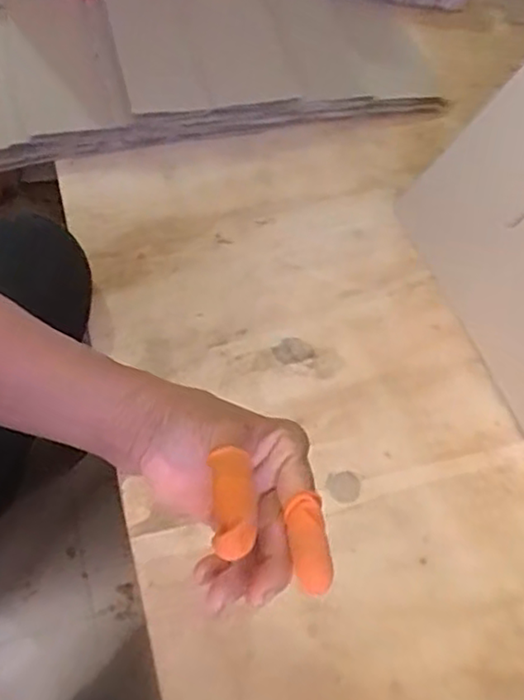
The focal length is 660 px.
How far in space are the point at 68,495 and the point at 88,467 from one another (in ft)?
0.138

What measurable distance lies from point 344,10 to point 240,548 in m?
0.719

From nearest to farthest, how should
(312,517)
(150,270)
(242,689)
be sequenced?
(312,517), (242,689), (150,270)

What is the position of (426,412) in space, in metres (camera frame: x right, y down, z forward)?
(0.143, 0.052, 0.609)

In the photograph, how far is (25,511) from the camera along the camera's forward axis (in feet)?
2.772

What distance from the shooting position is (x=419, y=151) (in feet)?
2.461

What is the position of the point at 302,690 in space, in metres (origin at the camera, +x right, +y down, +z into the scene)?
(0.025, 0.233, 0.497)

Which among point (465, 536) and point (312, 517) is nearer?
point (312, 517)

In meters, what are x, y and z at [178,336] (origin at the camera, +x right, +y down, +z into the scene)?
(-0.078, -0.014, 0.600)

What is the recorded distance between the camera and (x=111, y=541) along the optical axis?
0.839 meters

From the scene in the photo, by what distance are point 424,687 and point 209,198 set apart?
45.8cm

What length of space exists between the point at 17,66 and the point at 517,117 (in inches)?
19.42

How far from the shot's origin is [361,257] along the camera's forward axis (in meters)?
0.669

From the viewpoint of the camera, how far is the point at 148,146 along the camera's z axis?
674 mm

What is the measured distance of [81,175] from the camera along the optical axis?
0.654 metres

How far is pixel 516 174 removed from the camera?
589 mm

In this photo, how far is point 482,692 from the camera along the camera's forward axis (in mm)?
519

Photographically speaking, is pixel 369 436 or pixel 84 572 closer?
pixel 369 436

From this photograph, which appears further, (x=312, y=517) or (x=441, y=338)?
(x=441, y=338)

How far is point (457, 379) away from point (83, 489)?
49.0cm

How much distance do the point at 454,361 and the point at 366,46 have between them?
40.8 cm

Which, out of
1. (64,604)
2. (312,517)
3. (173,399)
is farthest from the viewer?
(64,604)

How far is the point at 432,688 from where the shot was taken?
51.5cm
